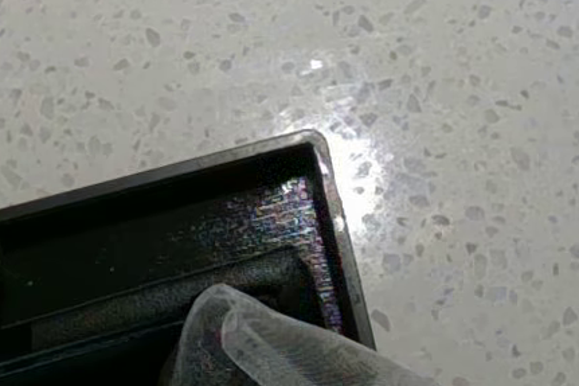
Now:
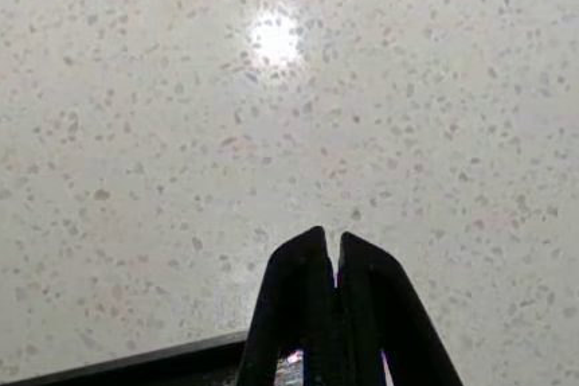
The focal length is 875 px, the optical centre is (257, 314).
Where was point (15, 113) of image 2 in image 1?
out of view
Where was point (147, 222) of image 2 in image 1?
[84, 10]
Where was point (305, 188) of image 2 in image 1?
out of view
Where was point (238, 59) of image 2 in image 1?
out of view
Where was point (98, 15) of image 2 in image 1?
out of view
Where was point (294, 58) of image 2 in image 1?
out of view
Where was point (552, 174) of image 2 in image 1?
out of view
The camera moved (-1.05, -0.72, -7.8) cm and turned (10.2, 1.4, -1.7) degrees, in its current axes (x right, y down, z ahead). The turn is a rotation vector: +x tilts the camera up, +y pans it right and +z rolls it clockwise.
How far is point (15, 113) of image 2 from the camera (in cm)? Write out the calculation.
Match in image 1: out of view, so can't triangulate
Depth ≈ 34.4 cm
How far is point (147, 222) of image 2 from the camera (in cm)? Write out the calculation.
Match in image 1: (84, 10)
Lens distortion: small
Without the rotation = (84, 10) rotated by (-10.2, -1.4, 1.7) degrees = (76, 170)
Parallax in x = 76 - 147 = -71 px
Pixels from centre = 76 - 257 = -181 px
Depth = (focal length × move right - pixels from centre × move ahead) / parallax = (875 × (-1.05) - (-181) × (-7.8)) / (-71) = (-918.75 - 1411.8) / (-71) = -2330.55 / (-71) = 32.8 cm
